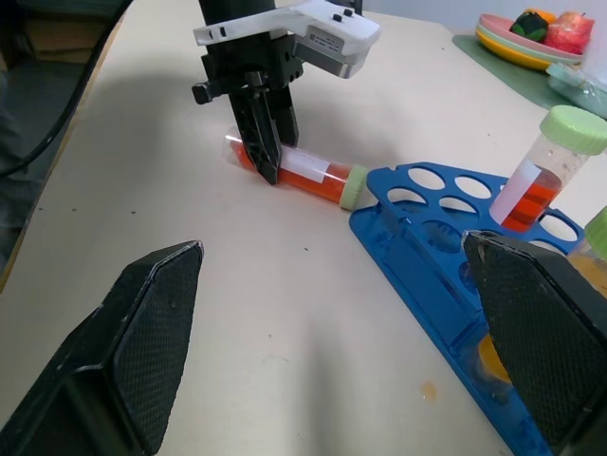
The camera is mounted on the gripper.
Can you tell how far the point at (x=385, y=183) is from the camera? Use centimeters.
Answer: Estimated at 24.5 cm.
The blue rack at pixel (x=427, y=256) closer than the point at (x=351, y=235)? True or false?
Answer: true
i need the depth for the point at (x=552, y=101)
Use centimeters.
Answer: The camera is 54.9 cm from the point at (x=552, y=101).
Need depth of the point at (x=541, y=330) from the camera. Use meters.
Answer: About 0.069 m.
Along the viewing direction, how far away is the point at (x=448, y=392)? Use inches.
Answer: The point at (x=448, y=392) sits about 7.8 in away.
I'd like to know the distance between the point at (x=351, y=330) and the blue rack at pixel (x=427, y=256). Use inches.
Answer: They're about 2.3 in apart.
